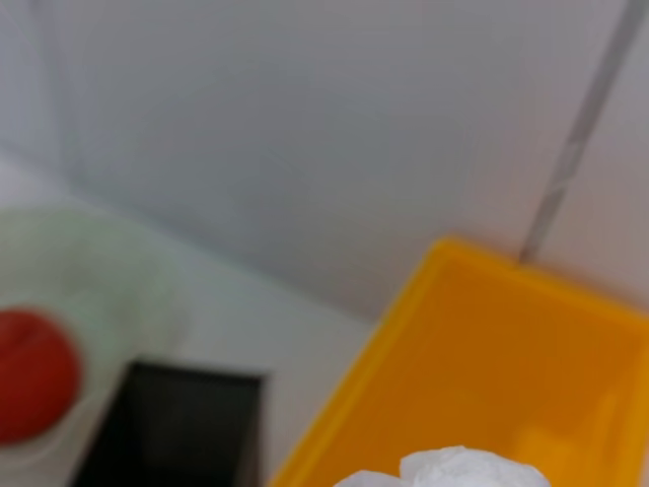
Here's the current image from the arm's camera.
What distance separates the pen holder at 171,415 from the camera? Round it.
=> approximately 33 centimeters
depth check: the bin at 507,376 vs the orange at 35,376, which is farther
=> the bin
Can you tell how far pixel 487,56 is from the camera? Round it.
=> approximately 34 centimeters
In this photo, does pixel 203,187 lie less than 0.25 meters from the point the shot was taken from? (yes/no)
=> no
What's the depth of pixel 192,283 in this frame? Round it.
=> approximately 47 centimeters
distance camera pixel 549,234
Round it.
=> approximately 39 centimeters
